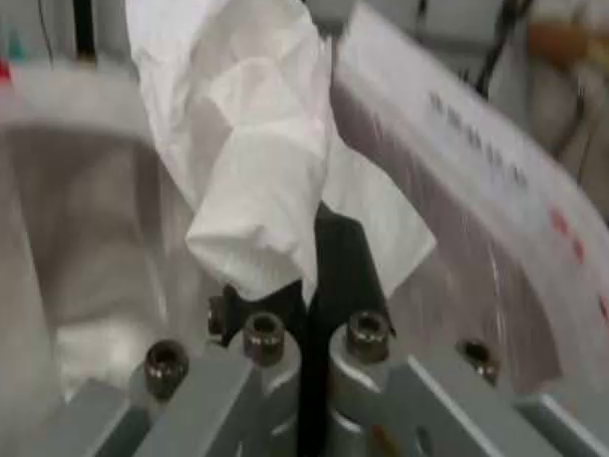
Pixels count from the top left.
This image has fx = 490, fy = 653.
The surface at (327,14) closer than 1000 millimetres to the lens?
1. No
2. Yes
1
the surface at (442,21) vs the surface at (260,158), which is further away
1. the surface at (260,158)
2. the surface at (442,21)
2
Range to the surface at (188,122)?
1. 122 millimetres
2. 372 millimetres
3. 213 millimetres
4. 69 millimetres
1
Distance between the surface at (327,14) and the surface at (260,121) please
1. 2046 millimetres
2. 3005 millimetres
2
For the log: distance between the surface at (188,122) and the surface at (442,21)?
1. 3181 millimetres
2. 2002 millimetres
1
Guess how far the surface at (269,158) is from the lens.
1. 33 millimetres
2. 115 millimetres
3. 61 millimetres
2
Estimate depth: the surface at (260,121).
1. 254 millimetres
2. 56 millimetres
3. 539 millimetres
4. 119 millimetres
4
